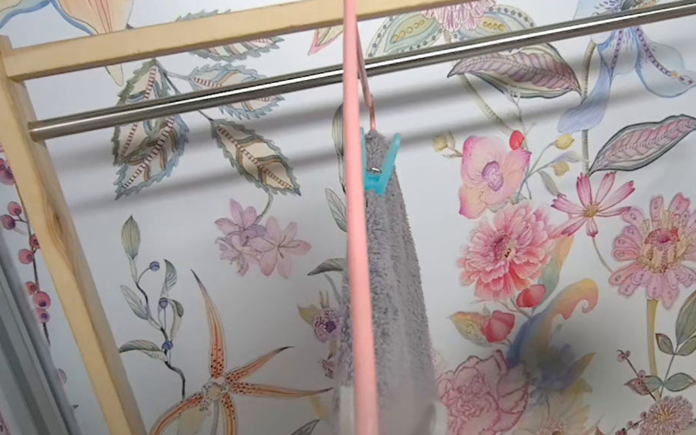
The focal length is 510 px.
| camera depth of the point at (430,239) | 561 mm |
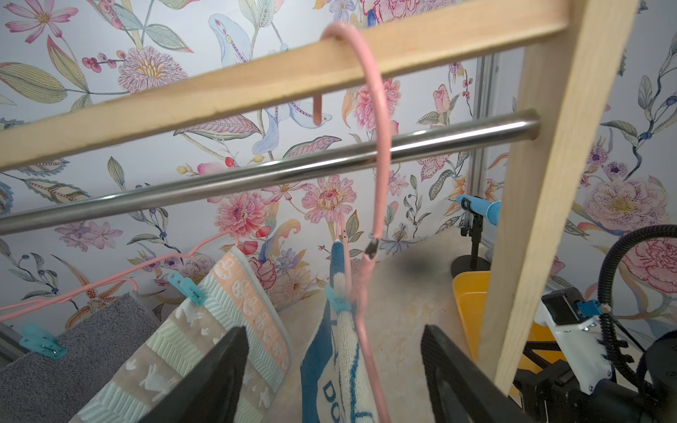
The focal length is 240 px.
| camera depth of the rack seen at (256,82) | 81 mm |
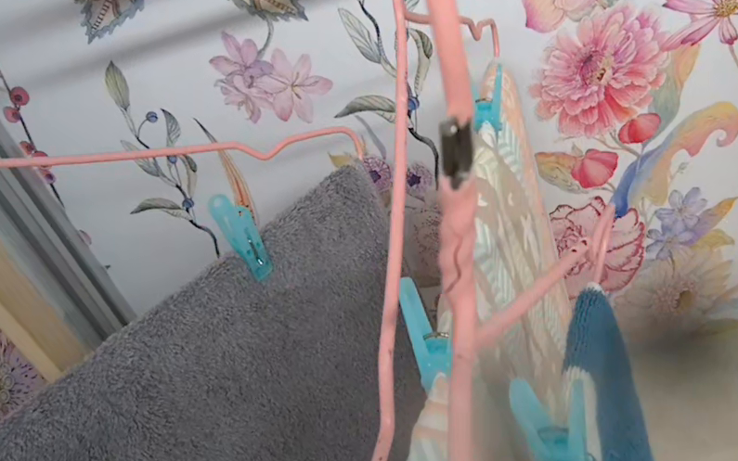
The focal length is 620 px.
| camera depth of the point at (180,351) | 401 mm |
